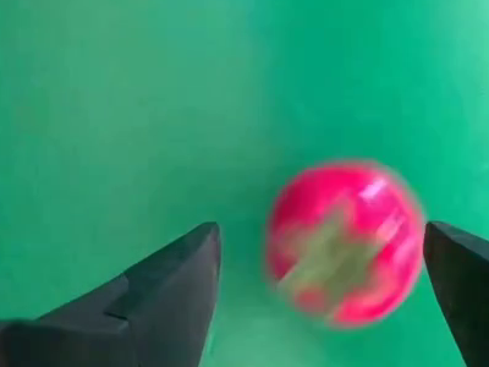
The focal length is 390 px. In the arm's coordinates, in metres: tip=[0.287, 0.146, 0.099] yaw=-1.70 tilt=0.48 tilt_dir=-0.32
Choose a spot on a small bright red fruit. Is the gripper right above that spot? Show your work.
Small bright red fruit: pixel (345, 244)
Where the gripper would land: (308, 228)
Error right in the picture: about 0.013 m
Error up in the picture: about -0.005 m
Picture right, in the arm's axes = (cos(yaw), sin(yaw)) = (cos(-1.70), sin(-1.70)) = (-0.129, -0.992)
Picture up, in the arm's axes = (-sin(yaw), cos(yaw)) = (0.992, -0.129)
Move = error right * picture right + error up * picture up = 0.013 * (-0.129, -0.992) + (-0.005) * (0.992, -0.129) = (-0.007, -0.012) m
New position = tip + move = (0.287, 0.146) + (-0.007, -0.012) = (0.280, 0.134) m
Length of the move = sqrt((-0.007)^2 + (-0.012)^2) = 0.014 m
Lined up (within 0.02 m)? 0.014 < 0.02, so yes
